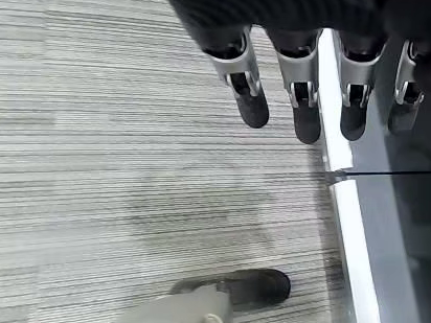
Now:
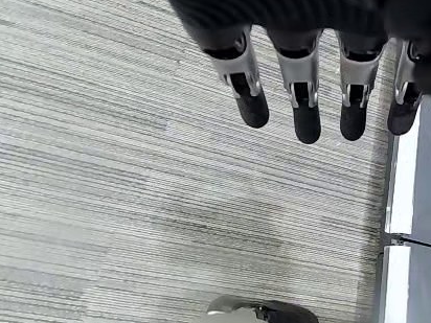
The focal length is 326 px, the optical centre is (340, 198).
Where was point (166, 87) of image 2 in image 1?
[42, 75]
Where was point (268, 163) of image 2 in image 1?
[188, 132]
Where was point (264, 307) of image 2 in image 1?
[226, 280]
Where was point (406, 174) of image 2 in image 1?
[333, 105]
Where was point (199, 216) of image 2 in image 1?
[128, 208]
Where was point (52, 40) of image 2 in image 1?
out of view
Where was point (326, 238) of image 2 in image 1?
[275, 195]
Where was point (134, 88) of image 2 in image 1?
[4, 86]
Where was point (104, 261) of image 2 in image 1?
[38, 282]
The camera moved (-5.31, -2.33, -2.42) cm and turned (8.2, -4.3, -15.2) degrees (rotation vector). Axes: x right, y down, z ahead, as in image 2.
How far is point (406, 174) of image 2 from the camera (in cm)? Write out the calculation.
In image 1: (333, 105)
Lens distortion: small
Corrected for the turn = (333, 105) rotated by (-8.2, 4.3, 15.2) degrees = (375, 158)
Parallax in x = 375 − 406 = -31 px
Pixels from centre = 375 − 340 = 35 px
Depth = (focal length × move right − pixels from centre × move ahead) / parallax = (326 × (-5.31) − 35 × (-2.42)) / (-31) = (-1731.06 − (-84.7)) / (-31) = -1646.36 / (-31) = 53.1 cm
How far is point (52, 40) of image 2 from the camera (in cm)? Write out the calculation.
In image 1: out of view, so can't triangulate
Estimated depth ≈ 54.2 cm
